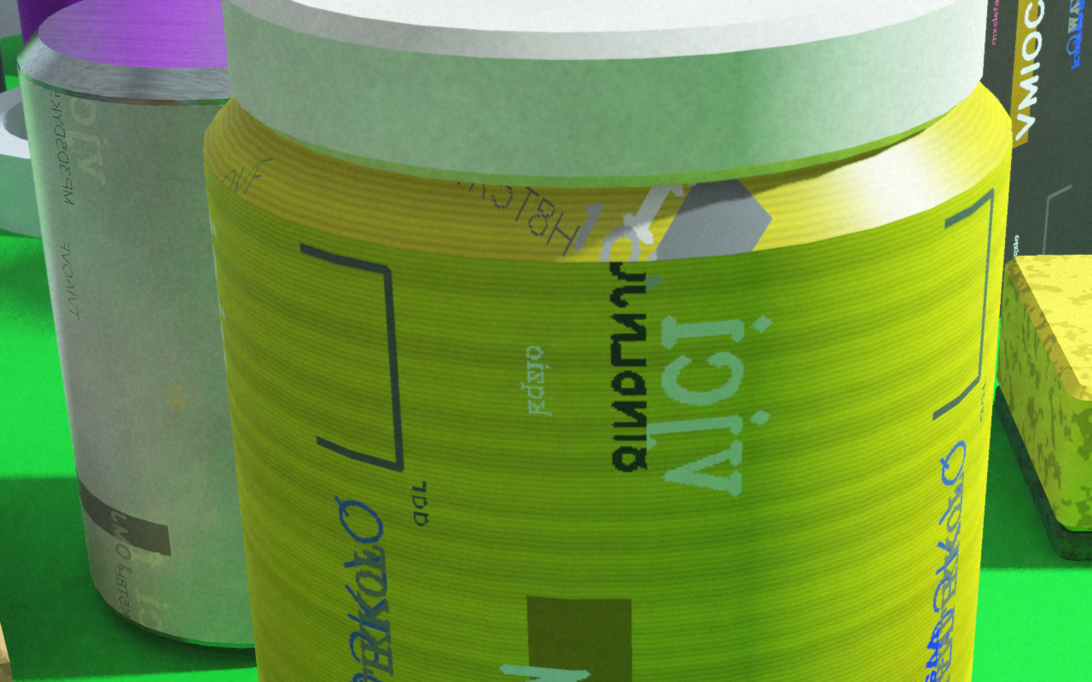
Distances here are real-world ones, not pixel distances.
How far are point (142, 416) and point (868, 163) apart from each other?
0.580 feet

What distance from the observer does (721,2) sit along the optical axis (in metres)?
0.178

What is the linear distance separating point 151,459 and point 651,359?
171 mm

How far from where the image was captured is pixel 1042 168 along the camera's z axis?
0.470 metres

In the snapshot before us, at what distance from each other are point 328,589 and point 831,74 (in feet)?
0.249

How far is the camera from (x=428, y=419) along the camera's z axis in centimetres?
18.3

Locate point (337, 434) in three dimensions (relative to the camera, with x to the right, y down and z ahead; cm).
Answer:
(-2.1, 0.9, 19.1)

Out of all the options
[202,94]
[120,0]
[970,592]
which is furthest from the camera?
[120,0]

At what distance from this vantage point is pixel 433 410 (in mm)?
183

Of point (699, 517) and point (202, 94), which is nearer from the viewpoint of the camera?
point (699, 517)

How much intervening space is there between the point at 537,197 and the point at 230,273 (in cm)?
4.1

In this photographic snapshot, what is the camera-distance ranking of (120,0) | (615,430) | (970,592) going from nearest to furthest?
1. (615,430)
2. (970,592)
3. (120,0)

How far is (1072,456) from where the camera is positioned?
0.357 metres

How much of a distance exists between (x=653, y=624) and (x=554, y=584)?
1.1cm

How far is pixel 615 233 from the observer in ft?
0.568

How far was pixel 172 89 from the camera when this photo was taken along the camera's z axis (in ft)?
0.980

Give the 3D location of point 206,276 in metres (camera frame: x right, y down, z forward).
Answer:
(-0.056, -0.011, 0.310)

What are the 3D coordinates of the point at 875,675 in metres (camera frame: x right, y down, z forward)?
(0.035, 0.036, 0.201)

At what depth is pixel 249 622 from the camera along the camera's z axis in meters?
0.337

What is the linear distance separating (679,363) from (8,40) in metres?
0.633

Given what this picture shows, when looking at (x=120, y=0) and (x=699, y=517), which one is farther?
(x=120, y=0)

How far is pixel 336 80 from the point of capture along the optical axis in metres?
0.179
